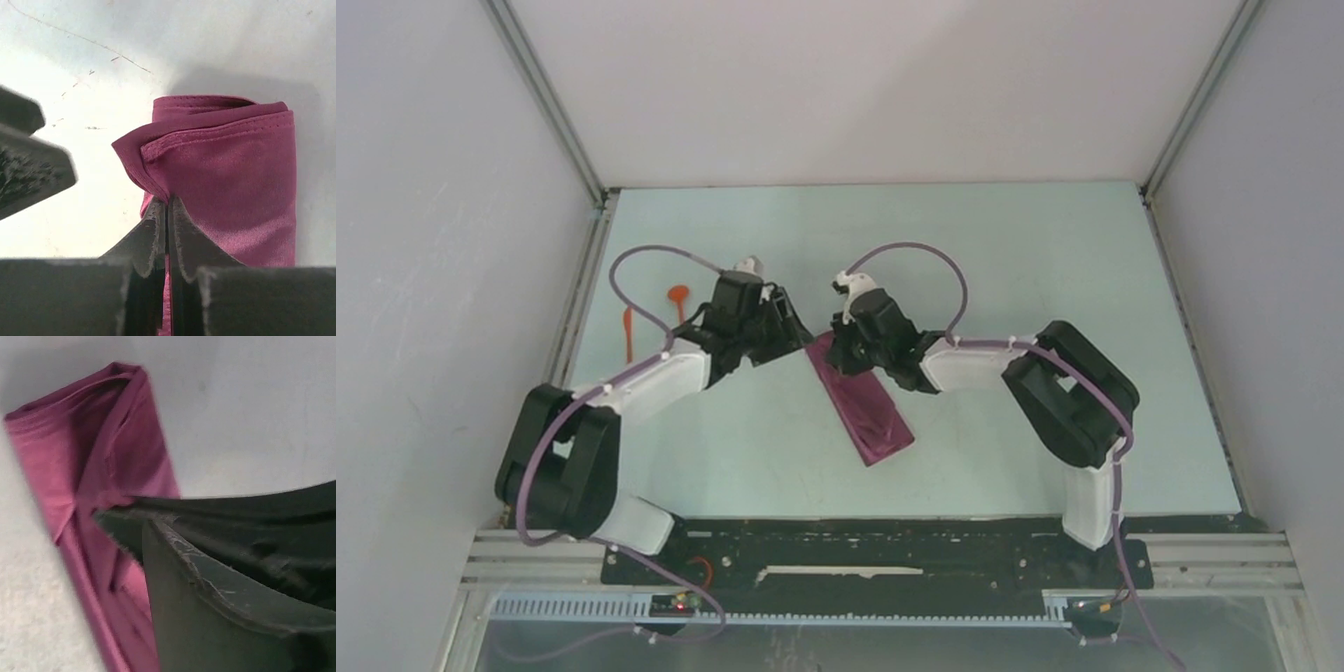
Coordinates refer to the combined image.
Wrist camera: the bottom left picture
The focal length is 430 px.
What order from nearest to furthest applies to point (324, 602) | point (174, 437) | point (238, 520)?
point (324, 602), point (238, 520), point (174, 437)

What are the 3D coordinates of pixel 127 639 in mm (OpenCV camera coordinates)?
(-26, 83, 268)

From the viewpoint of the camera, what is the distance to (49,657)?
0.247 meters

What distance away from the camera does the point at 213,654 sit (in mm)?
82

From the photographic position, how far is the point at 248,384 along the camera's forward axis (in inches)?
11.90

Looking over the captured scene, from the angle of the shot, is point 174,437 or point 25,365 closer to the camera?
point 25,365

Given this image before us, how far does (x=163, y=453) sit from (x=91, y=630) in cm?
11.6

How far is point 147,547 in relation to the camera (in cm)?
14.2

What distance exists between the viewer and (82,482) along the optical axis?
0.701 feet

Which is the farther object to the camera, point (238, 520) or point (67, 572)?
point (67, 572)

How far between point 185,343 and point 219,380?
38 millimetres

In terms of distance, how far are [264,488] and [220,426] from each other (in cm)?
7.2

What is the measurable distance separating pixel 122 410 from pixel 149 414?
0.066ft

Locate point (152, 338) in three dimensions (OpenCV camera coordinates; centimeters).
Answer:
(-0.9, -9.3, 24.0)

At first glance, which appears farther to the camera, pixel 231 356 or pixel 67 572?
pixel 231 356

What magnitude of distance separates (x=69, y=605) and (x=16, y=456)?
9.6 centimetres

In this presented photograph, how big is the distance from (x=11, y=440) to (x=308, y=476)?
0.851 feet

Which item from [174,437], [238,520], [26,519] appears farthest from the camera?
[174,437]

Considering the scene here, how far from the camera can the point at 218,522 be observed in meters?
0.181

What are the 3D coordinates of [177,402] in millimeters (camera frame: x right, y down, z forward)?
(5, -61, 264)

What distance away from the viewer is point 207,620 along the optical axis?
0.085 meters

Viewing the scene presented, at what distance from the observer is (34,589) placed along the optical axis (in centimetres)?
22.8

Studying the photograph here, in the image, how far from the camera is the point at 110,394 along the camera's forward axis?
0.215 m
